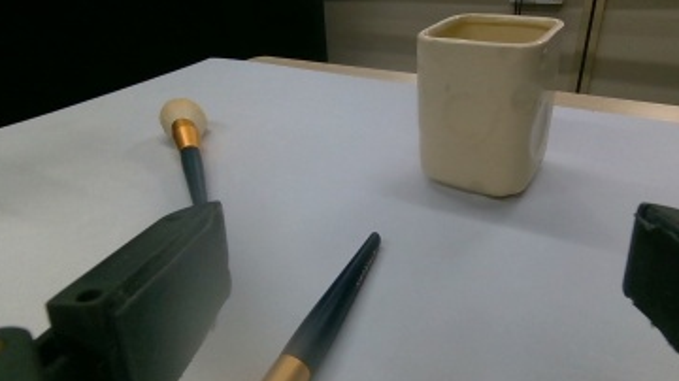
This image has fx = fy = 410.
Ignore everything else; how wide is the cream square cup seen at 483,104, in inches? 3.5 inches
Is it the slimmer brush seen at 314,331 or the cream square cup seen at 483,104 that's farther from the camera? the cream square cup
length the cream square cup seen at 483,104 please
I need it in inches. 5.2 inches
